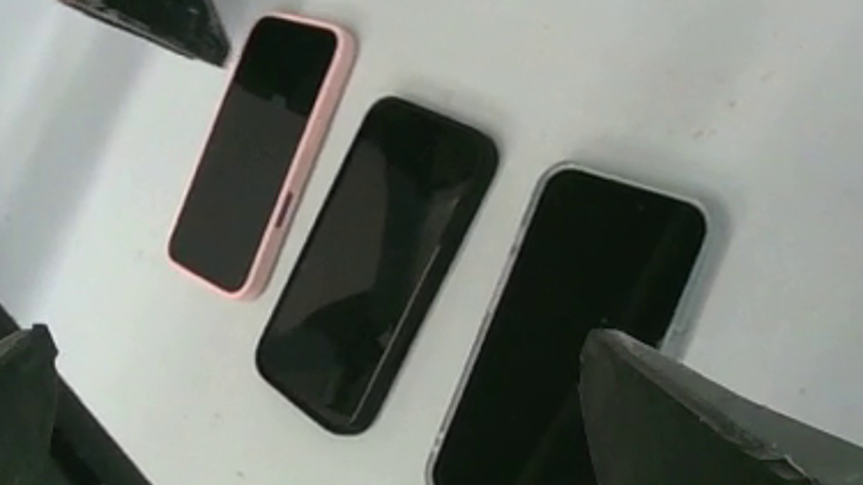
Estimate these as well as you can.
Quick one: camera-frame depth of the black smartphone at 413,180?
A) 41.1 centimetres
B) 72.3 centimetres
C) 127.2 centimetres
A)
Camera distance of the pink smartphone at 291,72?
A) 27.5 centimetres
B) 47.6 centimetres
B)
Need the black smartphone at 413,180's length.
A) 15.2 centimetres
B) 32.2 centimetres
A)
